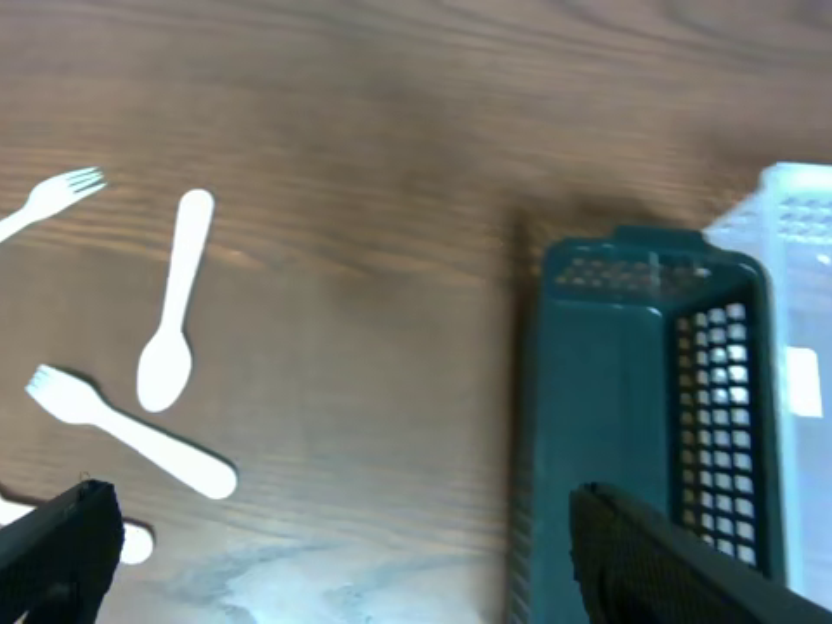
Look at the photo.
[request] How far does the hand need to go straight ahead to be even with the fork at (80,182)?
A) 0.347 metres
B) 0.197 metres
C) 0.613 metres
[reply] A)
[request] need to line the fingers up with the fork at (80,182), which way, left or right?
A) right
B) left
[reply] B)
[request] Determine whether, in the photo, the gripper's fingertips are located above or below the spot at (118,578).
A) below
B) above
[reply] B)
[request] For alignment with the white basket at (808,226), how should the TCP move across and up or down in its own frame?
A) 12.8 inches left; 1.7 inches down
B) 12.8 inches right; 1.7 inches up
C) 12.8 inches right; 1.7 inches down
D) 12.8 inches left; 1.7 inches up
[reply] C)
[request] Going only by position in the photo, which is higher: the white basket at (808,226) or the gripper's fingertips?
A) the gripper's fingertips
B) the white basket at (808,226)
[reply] B)
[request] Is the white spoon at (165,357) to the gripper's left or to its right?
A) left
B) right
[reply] A)
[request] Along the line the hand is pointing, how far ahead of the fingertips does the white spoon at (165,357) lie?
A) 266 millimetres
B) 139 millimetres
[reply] A)
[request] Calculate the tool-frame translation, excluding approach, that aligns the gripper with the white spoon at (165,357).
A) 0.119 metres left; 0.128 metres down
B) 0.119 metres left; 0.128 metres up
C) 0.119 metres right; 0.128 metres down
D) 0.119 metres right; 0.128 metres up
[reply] A)
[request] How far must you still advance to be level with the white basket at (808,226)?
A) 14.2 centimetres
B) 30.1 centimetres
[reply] B)
